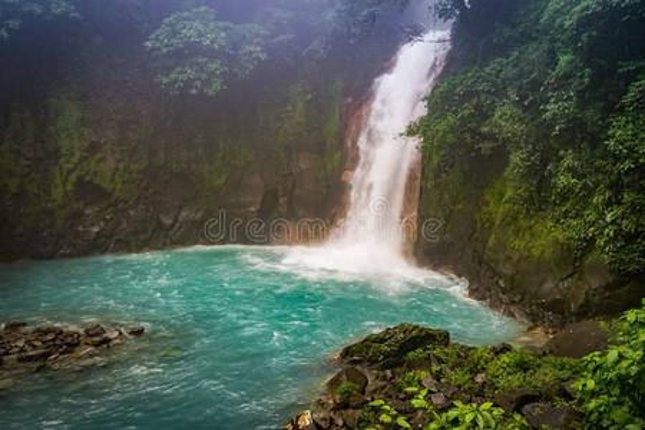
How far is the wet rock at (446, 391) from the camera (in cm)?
709.8
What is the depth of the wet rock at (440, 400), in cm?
675.4
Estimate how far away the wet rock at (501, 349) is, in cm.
851.6
